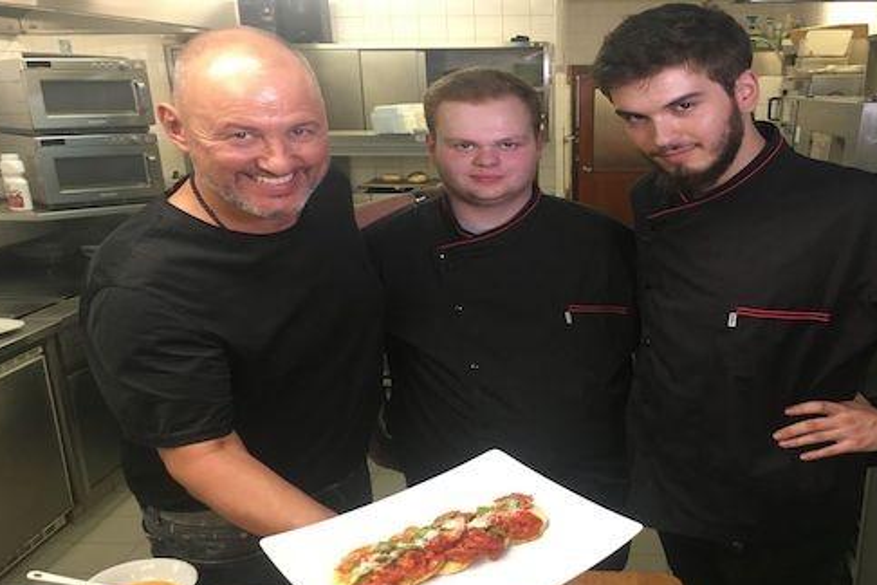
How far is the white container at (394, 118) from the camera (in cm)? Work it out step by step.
Edge pixels: (369, 119), (425, 119)
Real size: about 31.4 cm
Size in pixels = 425 - 369 = 56 px
Focal length: about 780 px
Depth = focal length * real size / size in pixels = 780 * 31.4 / 56 = 437.4 cm
